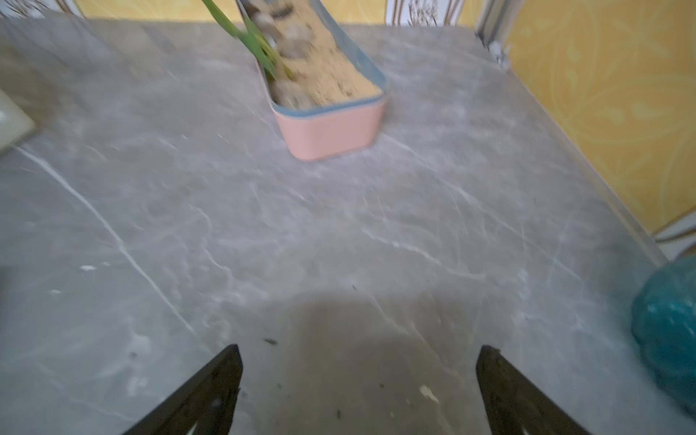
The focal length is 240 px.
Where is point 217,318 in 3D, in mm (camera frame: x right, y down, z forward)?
(-79, 54, 141)

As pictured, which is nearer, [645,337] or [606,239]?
[645,337]

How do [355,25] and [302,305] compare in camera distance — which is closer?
[302,305]

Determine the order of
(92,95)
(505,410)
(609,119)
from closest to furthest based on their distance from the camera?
(505,410) < (92,95) < (609,119)

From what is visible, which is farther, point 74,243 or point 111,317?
point 74,243

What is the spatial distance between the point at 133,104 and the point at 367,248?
26.0 centimetres

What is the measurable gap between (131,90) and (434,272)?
1.085ft

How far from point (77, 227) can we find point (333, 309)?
180mm

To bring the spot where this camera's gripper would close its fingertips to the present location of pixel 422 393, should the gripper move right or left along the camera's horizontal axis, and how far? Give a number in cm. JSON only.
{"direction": "right", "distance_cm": 3.5}

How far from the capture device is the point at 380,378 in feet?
0.43

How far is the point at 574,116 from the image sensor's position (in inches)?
11.69

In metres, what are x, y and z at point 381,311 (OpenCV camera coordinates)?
(0.016, 0.054, 0.151)

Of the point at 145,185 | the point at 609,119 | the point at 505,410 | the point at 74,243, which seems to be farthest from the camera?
the point at 609,119

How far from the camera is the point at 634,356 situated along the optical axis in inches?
5.87

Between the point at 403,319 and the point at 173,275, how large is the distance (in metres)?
0.14

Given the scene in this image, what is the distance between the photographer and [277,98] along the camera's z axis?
0.18 meters

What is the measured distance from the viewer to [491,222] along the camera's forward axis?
0.19 m

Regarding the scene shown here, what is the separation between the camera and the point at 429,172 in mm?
216

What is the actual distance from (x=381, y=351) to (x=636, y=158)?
30.7 cm

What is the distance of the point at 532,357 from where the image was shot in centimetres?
14.4

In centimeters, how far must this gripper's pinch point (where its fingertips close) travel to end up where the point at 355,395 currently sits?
4.8

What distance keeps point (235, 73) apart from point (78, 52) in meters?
0.18

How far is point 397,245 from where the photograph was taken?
17.6 cm

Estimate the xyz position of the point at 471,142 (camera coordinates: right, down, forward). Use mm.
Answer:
(116, -71, 245)

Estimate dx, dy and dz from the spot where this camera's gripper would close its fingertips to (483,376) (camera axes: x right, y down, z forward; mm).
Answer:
(46, 3, -7)

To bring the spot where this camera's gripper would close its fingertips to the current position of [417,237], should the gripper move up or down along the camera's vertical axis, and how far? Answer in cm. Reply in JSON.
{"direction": "up", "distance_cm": 3.8}

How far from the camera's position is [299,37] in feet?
0.82
